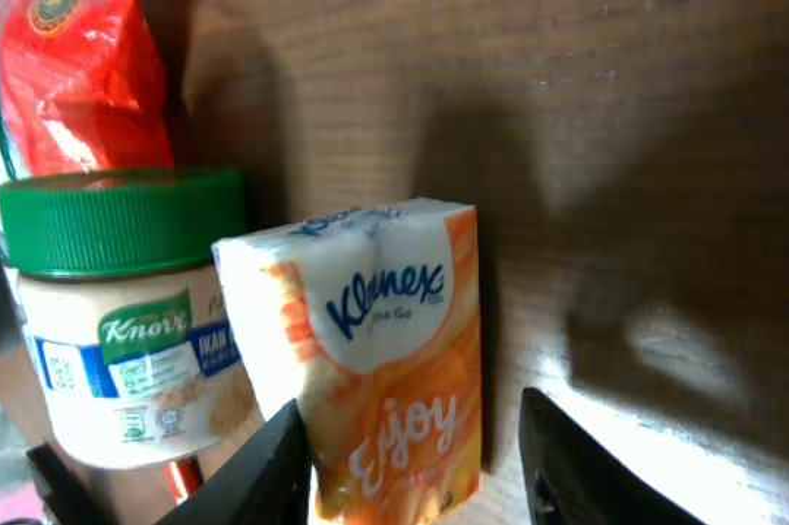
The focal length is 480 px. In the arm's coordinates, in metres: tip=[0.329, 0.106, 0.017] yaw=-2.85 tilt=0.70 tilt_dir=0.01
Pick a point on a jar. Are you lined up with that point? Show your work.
Jar: at (136, 363)
Where the gripper would land if it went straight down: (403, 435)
Error right in the image ≈ -0.076 m
Error up in the image ≈ 0.000 m
Image right, in the arm's axes = (cos(yaw), sin(yaw)) = (cos(-2.85), sin(-2.85)) = (-0.958, -0.287)
Image up, in the arm's axes = (-sin(yaw), cos(yaw)) = (0.287, -0.958)
Move = error right × image right + error up × image up = -0.076 × (-0.958, -0.287) + 0.000 × (0.287, -0.958) = (0.073, 0.022) m
Target = tip + move = (0.329, 0.106) + (0.073, 0.022) = (0.402, 0.128) m
Length of the move = √(0.073² + 0.022²) = 0.076 m
Lined up (within 0.02 m)? 0.076 ≥ 0.02, so no
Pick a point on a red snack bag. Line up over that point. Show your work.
Red snack bag: at (81, 68)
Where the gripper would land if it went straight down: (403, 435)
Error right in the image ≈ -0.128 m
Error up in the image ≈ 0.080 m
Image right, in the arm's axes = (cos(yaw), sin(yaw)) = (cos(-2.85), sin(-2.85)) = (-0.958, -0.287)
Image up, in the arm's axes = (-sin(yaw), cos(yaw)) = (0.287, -0.958)
Move = error right × image right + error up × image up = -0.128 × (-0.958, -0.287) + 0.080 × (0.287, -0.958) = (0.146, -0.040) m
Target = tip + move = (0.329, 0.106) + (0.146, -0.040) = (0.475, 0.066) m
Length of the move = √(0.146² + (-0.040)²) = 0.151 m
Lined up before moving (within 0.02 m)? 0.151 ≥ 0.02, so no
